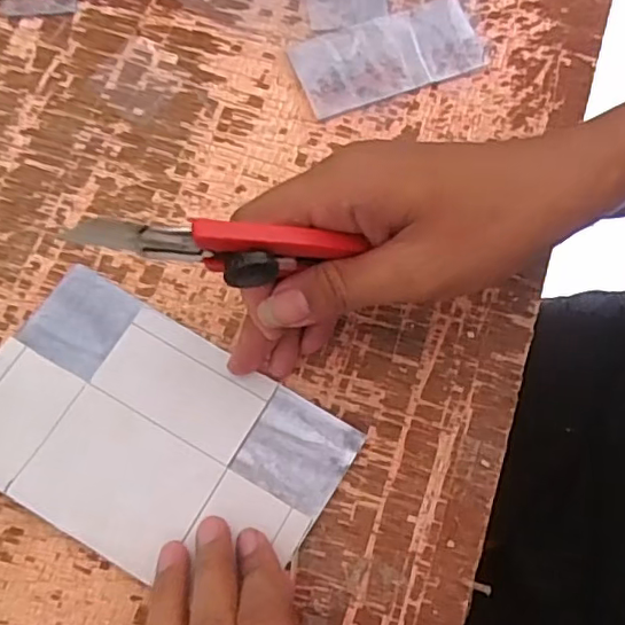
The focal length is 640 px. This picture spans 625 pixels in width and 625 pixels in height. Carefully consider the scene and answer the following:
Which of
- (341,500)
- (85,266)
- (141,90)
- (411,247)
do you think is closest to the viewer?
(411,247)

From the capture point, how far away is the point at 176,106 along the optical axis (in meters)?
0.372

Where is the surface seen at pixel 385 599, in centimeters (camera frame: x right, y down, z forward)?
(3.3, 12.8, 28.0)

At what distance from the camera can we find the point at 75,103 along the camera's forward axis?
1.234 feet

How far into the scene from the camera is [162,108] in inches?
14.63

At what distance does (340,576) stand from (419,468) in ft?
0.199

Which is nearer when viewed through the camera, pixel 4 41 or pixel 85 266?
pixel 85 266

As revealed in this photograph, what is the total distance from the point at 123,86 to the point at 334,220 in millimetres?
188

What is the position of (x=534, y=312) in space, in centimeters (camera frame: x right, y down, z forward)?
(11.5, 0.0, 32.5)

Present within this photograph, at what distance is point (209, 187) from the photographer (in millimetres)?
354

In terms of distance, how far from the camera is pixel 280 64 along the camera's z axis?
14.88 inches

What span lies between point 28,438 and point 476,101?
0.293m

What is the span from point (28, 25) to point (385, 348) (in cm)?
28.5

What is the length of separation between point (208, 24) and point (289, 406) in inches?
9.22

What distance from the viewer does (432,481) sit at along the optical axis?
11.70 inches

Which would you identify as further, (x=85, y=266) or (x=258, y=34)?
(x=258, y=34)

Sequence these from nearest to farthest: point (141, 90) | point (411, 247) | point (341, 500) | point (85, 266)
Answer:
point (411, 247)
point (341, 500)
point (85, 266)
point (141, 90)

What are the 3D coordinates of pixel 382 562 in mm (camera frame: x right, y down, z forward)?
(32, 113, 285)

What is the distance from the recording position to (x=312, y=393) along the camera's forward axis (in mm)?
313

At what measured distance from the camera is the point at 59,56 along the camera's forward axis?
38.6 cm

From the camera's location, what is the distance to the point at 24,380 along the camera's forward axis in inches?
12.25

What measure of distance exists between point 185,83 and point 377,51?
111 mm

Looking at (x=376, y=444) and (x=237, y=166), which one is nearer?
(x=376, y=444)
